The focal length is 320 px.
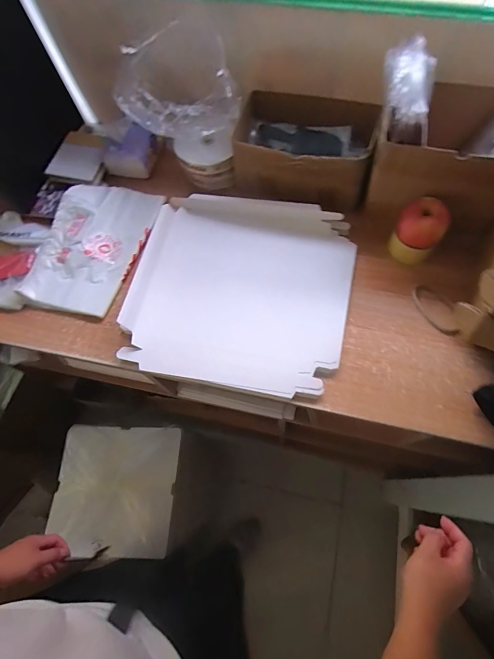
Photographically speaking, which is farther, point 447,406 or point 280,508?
point 280,508

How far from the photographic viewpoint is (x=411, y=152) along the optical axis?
51.0 centimetres

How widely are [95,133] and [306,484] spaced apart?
1.213 metres

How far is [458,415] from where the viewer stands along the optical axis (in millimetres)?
477

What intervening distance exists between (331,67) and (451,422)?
2.798 feet

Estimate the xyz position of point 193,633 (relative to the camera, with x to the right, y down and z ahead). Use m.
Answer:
(-0.102, 0.580, 0.580)

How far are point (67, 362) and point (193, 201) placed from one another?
17.48 inches

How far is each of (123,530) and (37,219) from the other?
69.8cm

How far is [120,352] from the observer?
56.9cm

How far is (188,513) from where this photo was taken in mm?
899

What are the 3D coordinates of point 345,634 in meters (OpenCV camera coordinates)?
(0.276, 0.854, 0.818)

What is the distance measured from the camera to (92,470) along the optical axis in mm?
774

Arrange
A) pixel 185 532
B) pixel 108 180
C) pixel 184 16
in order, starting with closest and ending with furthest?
1. pixel 184 16
2. pixel 108 180
3. pixel 185 532

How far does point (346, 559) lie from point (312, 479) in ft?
0.889

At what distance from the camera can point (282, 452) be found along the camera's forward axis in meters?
1.164

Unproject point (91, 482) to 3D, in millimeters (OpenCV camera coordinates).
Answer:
(-366, 367, 765)

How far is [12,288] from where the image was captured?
63.1cm

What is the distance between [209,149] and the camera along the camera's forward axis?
26.68 inches

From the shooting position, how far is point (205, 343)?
58.7 centimetres

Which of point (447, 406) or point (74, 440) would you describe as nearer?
point (447, 406)

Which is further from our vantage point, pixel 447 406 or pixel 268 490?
pixel 268 490

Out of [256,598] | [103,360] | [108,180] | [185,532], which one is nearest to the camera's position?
[103,360]

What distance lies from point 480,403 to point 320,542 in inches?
34.08
